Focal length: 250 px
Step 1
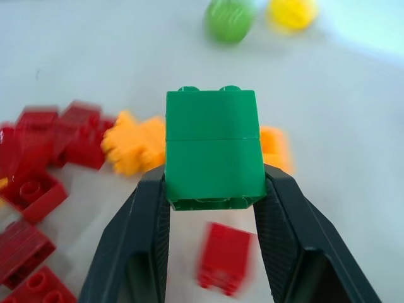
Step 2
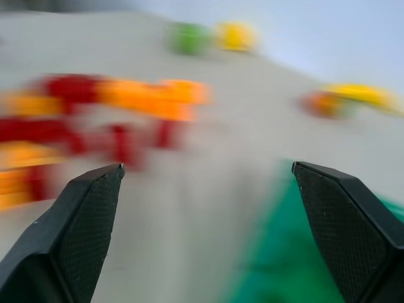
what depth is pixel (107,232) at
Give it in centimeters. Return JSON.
{"estimate_cm": 8.1}

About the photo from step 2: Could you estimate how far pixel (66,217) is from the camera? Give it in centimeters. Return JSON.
{"estimate_cm": 6.2}

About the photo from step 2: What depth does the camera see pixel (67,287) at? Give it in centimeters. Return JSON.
{"estimate_cm": 6.0}

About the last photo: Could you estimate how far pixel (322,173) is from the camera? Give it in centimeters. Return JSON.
{"estimate_cm": 8.3}

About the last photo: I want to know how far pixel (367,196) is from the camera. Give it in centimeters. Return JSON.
{"estimate_cm": 6.8}

